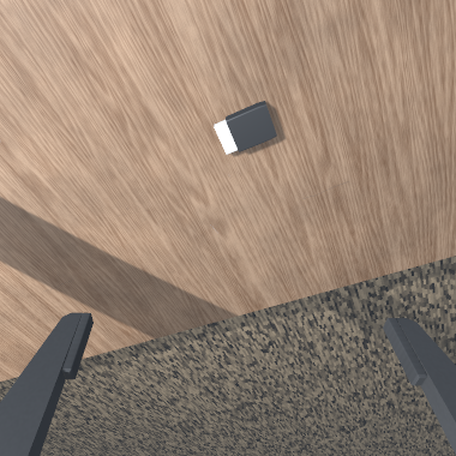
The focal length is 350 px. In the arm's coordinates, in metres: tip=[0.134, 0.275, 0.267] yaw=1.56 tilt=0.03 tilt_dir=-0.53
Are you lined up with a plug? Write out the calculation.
Plug: at (246, 129)
Spot straight below the gripper: (222, 84)
Error right in the picture ≈ 0.021 m
Error up in the picture ≈ -0.032 m
Picture right, in the arm's axes = (cos(yaw), sin(yaw)) = (cos(1.56), sin(1.56)) = (0.011, 1.000)
Picture up, in the arm's axes = (-sin(yaw), cos(yaw)) = (-1.000, 0.011)
Move = error right × picture right + error up × picture up = 0.021 × (0.011, 1.000) + (-0.032) × (-1.000, 0.011) = (0.032, 0.021) m
Goal = tip + move = (0.134, 0.275) + (0.032, 0.021) = (0.166, 0.296) m
Length of the move = √(0.032² + 0.021²) = 0.038 m
Lined up (within 0.02 m)? 0.038 ≥ 0.02, so no
